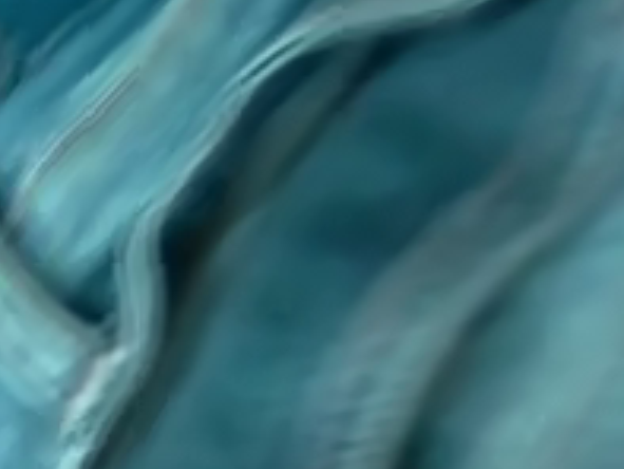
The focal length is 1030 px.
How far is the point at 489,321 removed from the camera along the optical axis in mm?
188

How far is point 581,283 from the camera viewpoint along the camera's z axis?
7.07 inches

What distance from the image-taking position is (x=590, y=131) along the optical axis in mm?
178

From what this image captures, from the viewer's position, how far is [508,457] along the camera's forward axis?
0.188m

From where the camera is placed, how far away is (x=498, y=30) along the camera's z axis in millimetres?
185

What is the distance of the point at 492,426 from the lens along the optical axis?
0.189 metres
